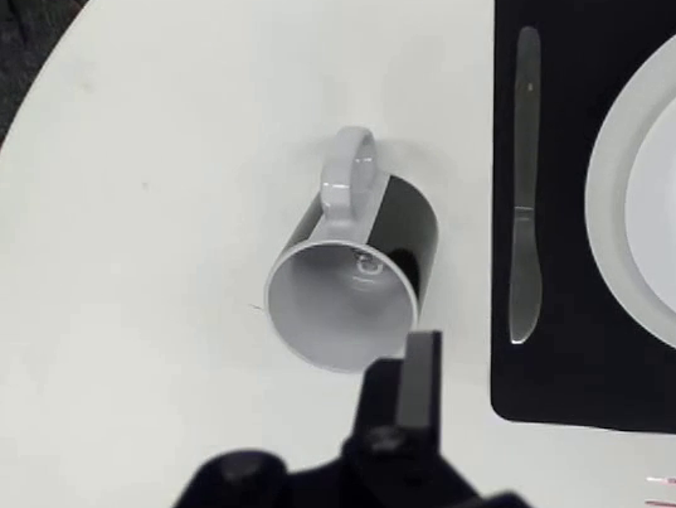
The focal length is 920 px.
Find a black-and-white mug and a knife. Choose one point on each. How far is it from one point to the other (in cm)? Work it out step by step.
Black-and-white mug: pixel (348, 277), depth ≈ 52.2 cm
Knife: pixel (528, 61), depth ≈ 51.5 cm
Offset across the image ≈ 15.9 cm
Depth offset = 52.2 - 51.5 = 0.7 cm
Distance = √(offset across the image² + depth offset²) = √(15.9² + 0.7²) = 15.9 cm
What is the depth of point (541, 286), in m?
0.588
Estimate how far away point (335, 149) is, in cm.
49.2
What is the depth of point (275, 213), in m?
0.585
